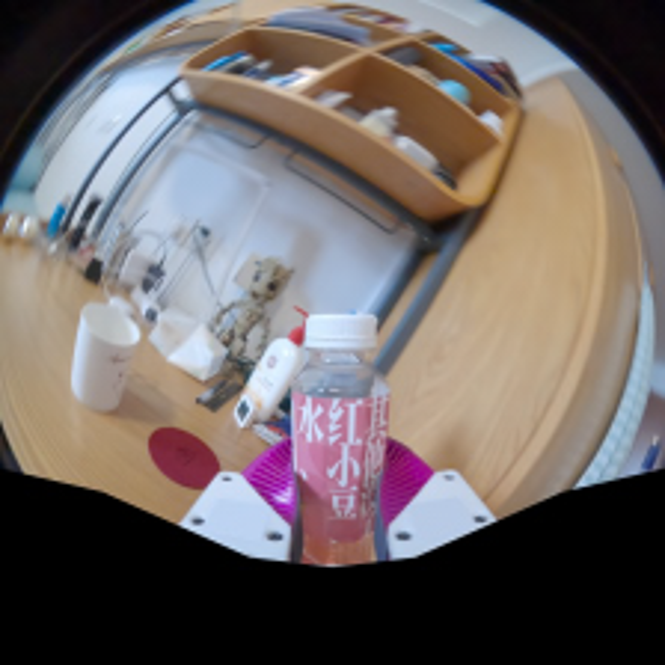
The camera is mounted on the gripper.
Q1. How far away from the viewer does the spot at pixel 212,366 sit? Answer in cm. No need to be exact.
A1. 40 centimeters.

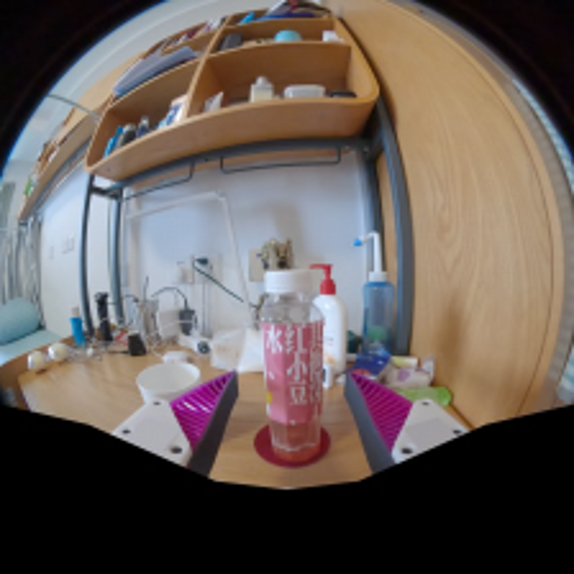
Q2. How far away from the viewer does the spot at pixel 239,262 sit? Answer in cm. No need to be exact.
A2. 55 centimeters.

